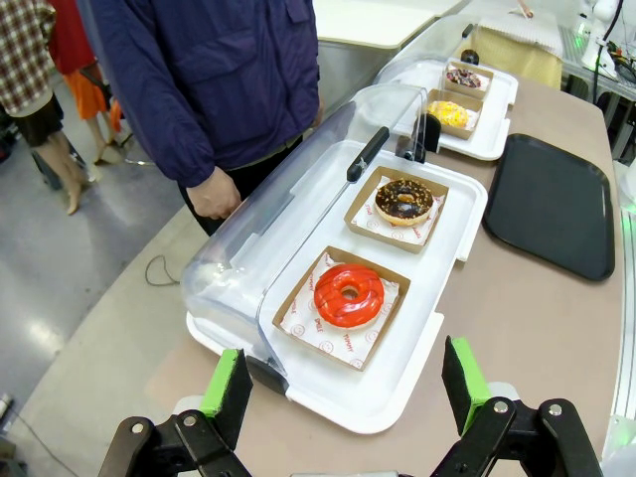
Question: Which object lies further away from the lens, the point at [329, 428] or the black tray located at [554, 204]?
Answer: the black tray located at [554, 204]

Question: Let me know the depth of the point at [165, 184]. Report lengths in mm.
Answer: 2120 millimetres

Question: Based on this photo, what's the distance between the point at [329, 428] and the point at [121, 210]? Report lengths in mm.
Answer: 2103 millimetres

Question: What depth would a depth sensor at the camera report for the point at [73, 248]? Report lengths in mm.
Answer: 1864 millimetres

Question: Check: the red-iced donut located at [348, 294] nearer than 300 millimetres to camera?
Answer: no

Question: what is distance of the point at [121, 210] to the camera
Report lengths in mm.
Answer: 2025 millimetres

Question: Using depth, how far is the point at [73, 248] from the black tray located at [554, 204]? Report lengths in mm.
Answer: 2342 millimetres

